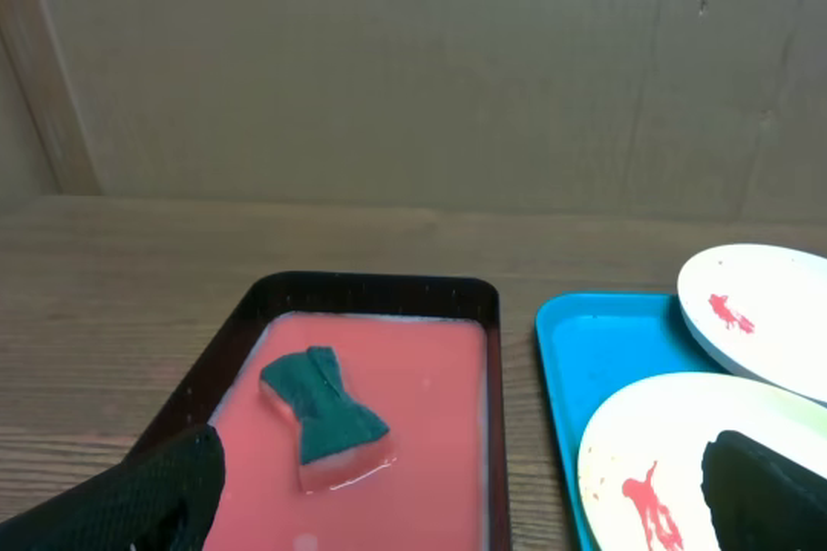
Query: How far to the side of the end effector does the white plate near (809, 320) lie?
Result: 27.8 centimeters right
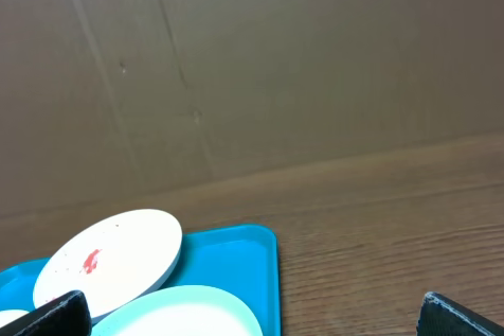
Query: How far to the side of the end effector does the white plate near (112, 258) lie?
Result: 18.8 centimeters left
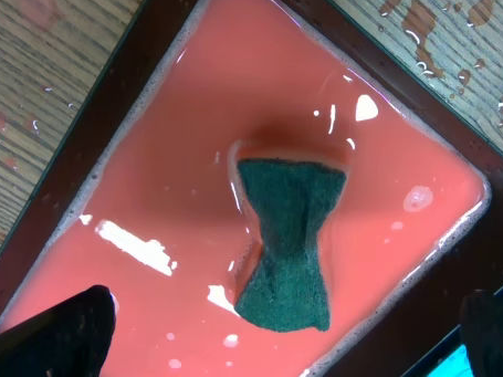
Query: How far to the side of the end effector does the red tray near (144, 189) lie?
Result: 7.3 centimeters left
